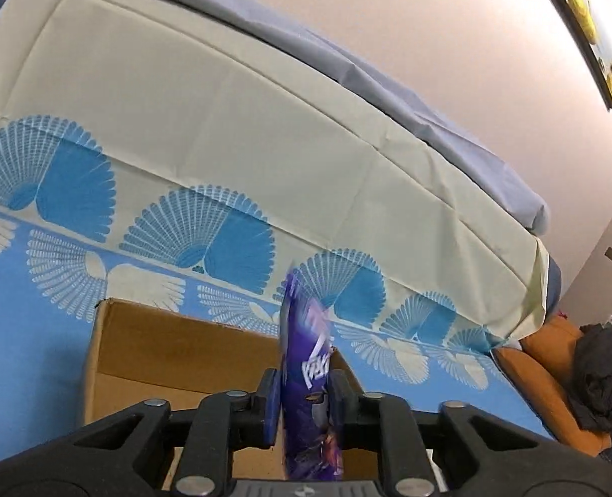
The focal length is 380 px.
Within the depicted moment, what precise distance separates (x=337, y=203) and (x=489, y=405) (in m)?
0.63

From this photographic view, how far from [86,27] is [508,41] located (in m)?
1.04

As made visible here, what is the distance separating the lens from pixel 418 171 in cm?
76.0

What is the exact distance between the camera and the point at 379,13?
0.69m

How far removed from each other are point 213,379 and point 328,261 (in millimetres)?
388

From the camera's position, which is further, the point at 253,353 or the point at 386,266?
the point at 386,266

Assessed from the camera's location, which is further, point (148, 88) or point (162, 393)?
point (148, 88)

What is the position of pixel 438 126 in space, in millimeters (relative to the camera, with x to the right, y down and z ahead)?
(306, -292, 802)

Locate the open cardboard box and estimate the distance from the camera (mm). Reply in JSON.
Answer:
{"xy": [157, 344], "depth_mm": 338}

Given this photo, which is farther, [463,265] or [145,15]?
[463,265]

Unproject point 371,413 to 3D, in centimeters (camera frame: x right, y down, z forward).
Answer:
(1.8, 4.5, 9.4)

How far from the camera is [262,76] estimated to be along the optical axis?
0.56 m

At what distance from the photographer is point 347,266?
0.75 m

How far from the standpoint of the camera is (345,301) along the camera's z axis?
2.552 feet

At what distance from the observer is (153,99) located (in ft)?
1.61

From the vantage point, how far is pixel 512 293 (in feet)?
3.57

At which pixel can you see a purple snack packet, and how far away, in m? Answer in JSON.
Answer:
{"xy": [308, 369], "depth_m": 0.137}

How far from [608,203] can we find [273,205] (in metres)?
1.91

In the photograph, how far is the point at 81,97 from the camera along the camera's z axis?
1.431ft
